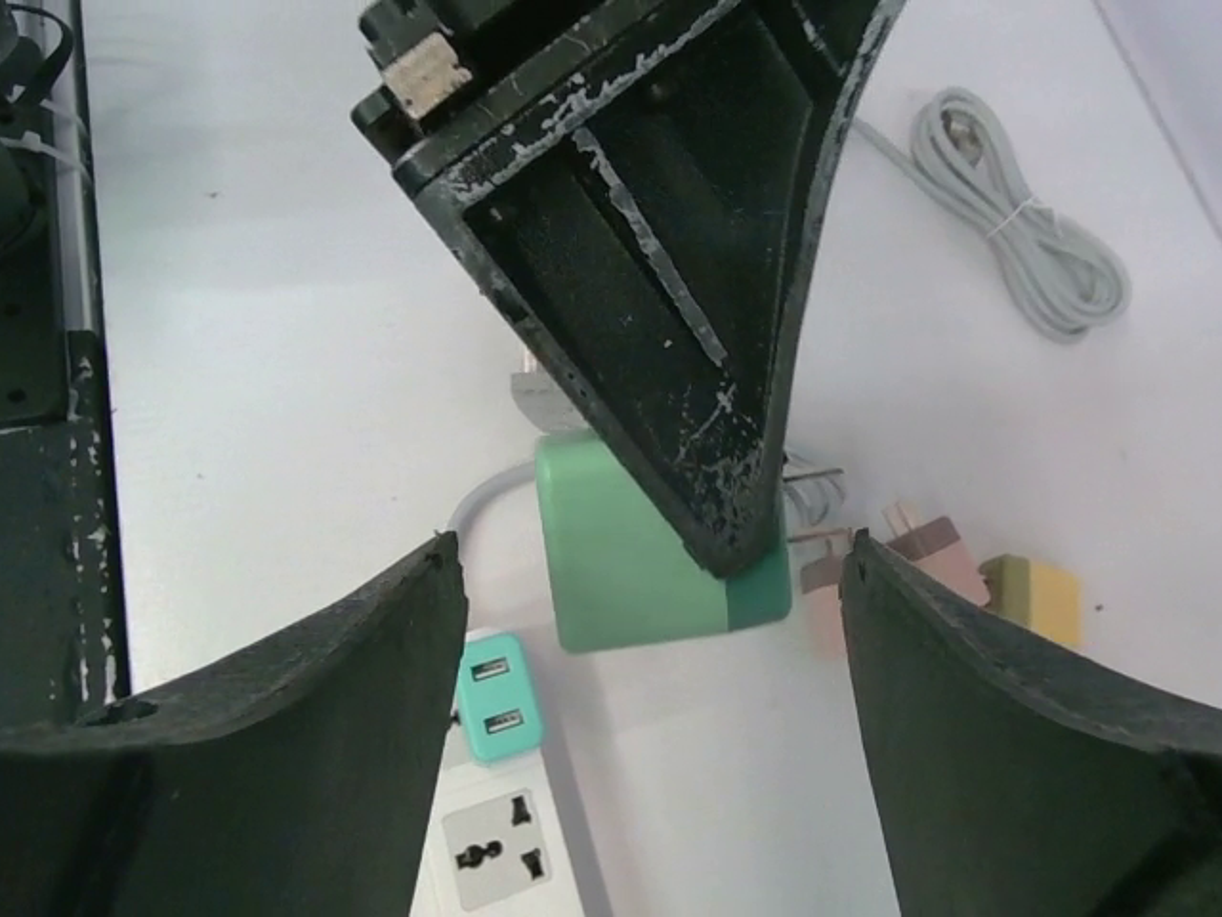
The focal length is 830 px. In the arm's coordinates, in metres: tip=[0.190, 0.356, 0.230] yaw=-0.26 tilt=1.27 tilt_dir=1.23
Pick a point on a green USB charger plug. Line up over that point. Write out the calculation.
Green USB charger plug: pixel (636, 597)
Where the gripper would land: (655, 552)
Error right in the image ≈ -0.002 m
Error up in the image ≈ -0.008 m
Image right, in the arm's axes = (cos(yaw), sin(yaw)) = (cos(-0.26), sin(-0.26)) = (0.966, -0.257)
Image up, in the arm's axes = (-sin(yaw), cos(yaw)) = (0.257, 0.966)
Move = error right × image right + error up × image up = -0.002 × (0.966, -0.257) + (-0.008) × (0.257, 0.966) = (-0.004, -0.007) m
Target = tip + move = (0.190, 0.356) + (-0.004, -0.007) = (0.186, 0.349) m
Length of the move = √((-0.004)² + (-0.007)²) = 0.008 m
Lined up already (within 0.02 m)? 0.008 < 0.02, so yes
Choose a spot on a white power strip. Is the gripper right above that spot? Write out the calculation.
White power strip: pixel (497, 864)
Where the gripper would land: (655, 552)
Error right in the image ≈ -0.011 m
Error up in the image ≈ -0.068 m
Image right, in the arm's axes = (cos(yaw), sin(yaw)) = (cos(-0.26), sin(-0.26)) = (0.966, -0.257)
Image up, in the arm's axes = (-sin(yaw), cos(yaw)) = (0.257, 0.966)
Move = error right × image right + error up × image up = -0.011 × (0.966, -0.257) + (-0.068) × (0.257, 0.966) = (-0.028, -0.063) m
Target = tip + move = (0.190, 0.356) + (-0.028, -0.063) = (0.162, 0.293) m
Length of the move = √((-0.028)² + (-0.063)²) = 0.069 m
Lined up (within 0.02 m)? 0.069 ≥ 0.02, so no
